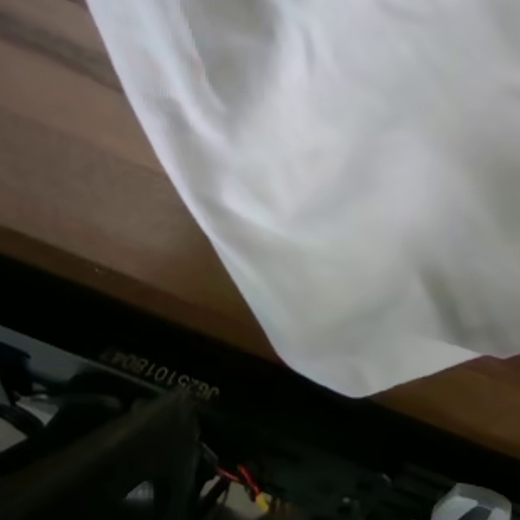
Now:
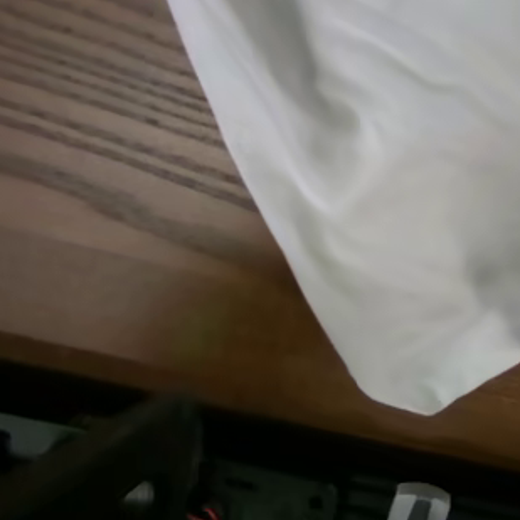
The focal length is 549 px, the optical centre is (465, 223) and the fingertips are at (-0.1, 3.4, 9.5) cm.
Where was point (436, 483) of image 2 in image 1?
[494, 489]
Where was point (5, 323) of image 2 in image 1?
[28, 225]
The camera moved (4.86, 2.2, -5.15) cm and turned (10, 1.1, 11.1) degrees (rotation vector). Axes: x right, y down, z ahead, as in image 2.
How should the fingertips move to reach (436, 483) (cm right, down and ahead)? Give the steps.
In image 1: (494, 489)
Lens distortion: small
With the camera's turn undone = (494, 489) rotated by (-10, -1.1, -11.1) degrees = (552, 607)
Shift in y = 607 − 483 = 124 px
Pixels from centre = 607 − 223 = 384 px
Depth = (focal length × move down − pixels from centre × move ahead) / shift = (549 × 2.2 − 384 × (-5.15)) / 124 = (1207.8 − (-1977.6)) / 124 = 3185.4 / 124 = 25.7 cm
Right of the camera = (x − centre x) × depth / focal length = (436 − 465) × 25.7 / 549 = -1.4 cm
Down from the camera = (y − centre y) × depth / focal length = (483 − 223) × 25.7 / 549 = 12.2 cm
Offset = (right, down, depth) − fingertips = (-1.4, 12.2, 25.7) − (-0.1, 3.4, 9.5) = (-1.3, 8.8, 16.2) cm
Would closing now pinch that exact spot? no
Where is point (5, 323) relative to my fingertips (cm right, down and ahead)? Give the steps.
In image 1: (28, 225)
Lens distortion: small
With the camera's turn undone = (28, 225) rotated by (-10, -1.1, -11.1) degrees = (15, 412)
Shift in y = 412 − 323 = 89 px
Pixels from centre = 412 − 223 = 189 px
Depth = (focal length × move down − pixels from centre × move ahead) / shift = (549 × 2.2 − 189 × (-5.15)) / 89 = (1207.8 − (-973.35)) / 89 = 2181.15 / 89 = 24.5 cm
Right of the camera ≈ -20.8 cm
Down from the camera ≈ 4.5 cm
Offset = (right, down, depth) − fingertips = (-20.8, 4.5, 24.5) − (-0.1, 3.4, 9.5) = (-20.7, 1.1, 15.0) cm
Would closing now pinch that exact spot? no
